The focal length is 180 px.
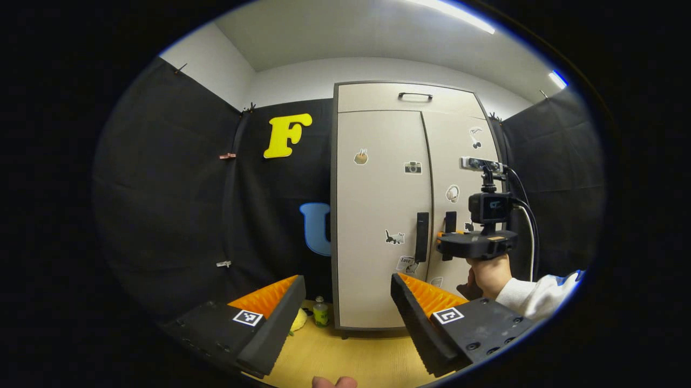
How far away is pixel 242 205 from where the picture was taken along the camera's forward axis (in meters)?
0.913

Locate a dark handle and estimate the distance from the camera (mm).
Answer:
(415,94), 441 mm

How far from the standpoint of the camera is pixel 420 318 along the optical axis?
67 mm

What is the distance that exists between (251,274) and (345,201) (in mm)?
911

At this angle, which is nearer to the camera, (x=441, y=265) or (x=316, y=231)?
(x=441, y=265)

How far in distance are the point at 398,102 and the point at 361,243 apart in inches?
19.72

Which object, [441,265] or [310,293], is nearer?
[441,265]

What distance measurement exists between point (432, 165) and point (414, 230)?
0.209m

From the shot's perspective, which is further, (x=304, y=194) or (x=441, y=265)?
(x=304, y=194)

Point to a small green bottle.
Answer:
(320,312)

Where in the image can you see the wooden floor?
(351, 355)

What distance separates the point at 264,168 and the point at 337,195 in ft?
2.154

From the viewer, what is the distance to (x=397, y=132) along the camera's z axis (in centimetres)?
44.4

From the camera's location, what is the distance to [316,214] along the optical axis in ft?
2.836

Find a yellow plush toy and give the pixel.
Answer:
(298, 319)

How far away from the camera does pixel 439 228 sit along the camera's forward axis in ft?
1.357

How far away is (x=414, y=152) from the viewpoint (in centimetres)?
43.4

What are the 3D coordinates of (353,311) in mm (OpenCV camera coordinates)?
(35, 421, 445)

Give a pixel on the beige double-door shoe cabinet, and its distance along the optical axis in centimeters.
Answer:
(378, 215), 44.5 centimeters

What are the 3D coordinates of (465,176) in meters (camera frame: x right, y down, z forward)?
(0.357, -0.069, 0.406)

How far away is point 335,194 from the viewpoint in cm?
46.5

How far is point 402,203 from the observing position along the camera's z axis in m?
0.435
